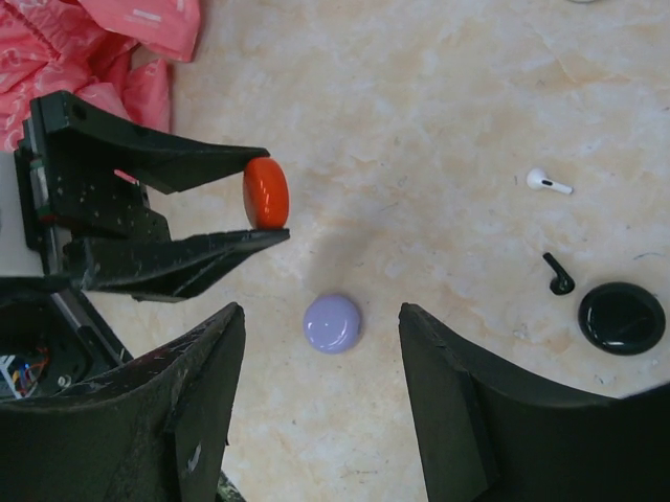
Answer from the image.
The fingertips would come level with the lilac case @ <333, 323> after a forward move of 94 millimeters.
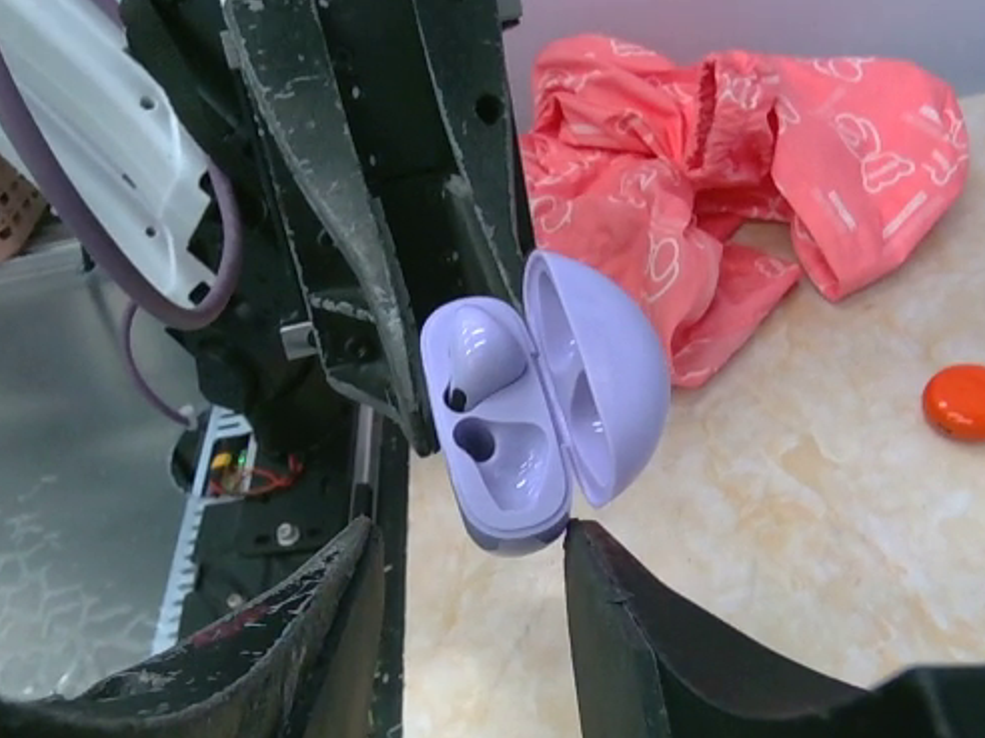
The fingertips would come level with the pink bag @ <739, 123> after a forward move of 373 millimeters.
